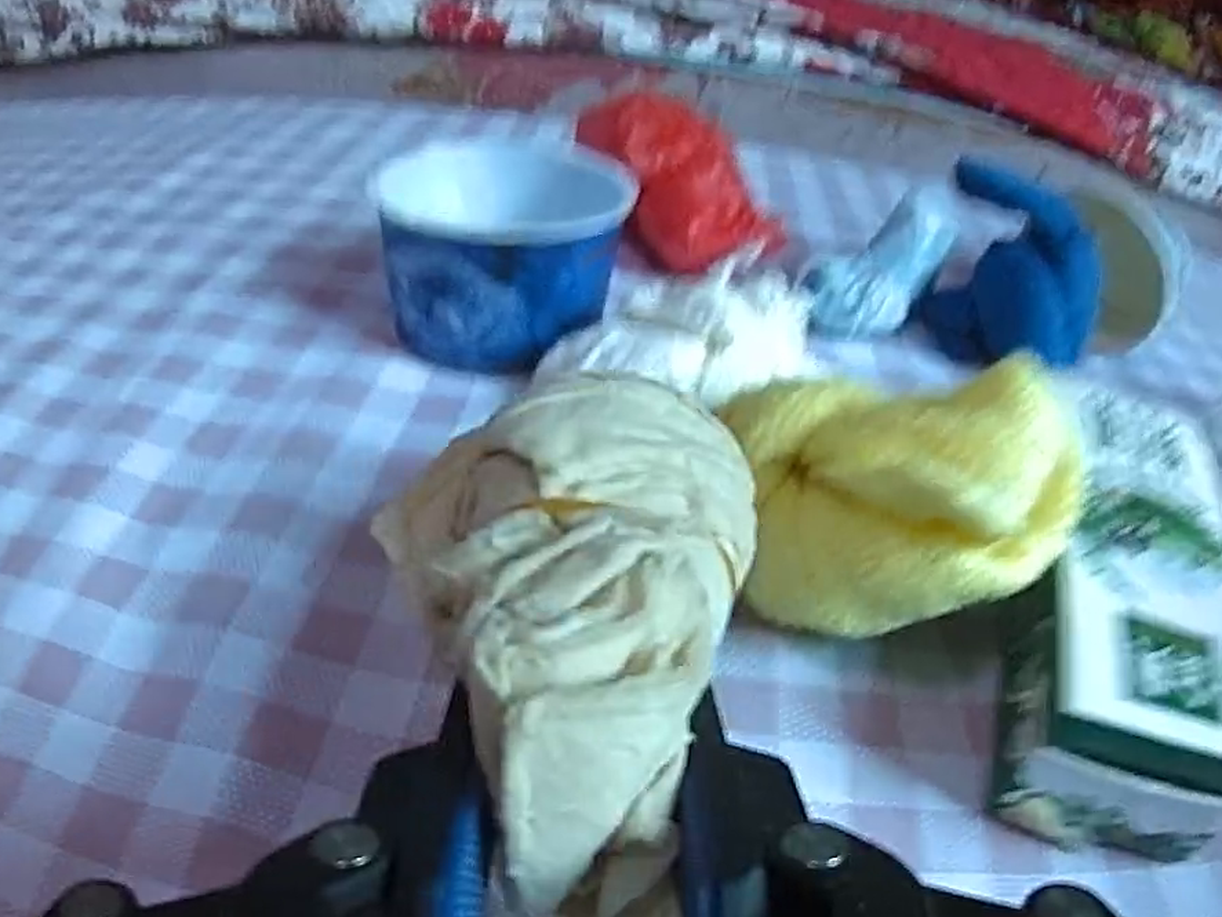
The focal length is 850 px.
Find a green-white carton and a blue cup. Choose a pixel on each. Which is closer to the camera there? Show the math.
Green-white carton: at (1142, 650), depth: about 13.4 cm
Blue cup: at (501, 270), depth: about 22.8 cm
Depths: 13.4 < 22.8
Answer: green-white carton
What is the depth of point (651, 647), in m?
0.101
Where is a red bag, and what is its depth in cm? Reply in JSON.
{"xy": [680, 181], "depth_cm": 29.9}
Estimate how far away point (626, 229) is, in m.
0.340
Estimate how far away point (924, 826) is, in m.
0.144
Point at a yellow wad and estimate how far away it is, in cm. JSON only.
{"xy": [908, 498], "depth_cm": 14.9}
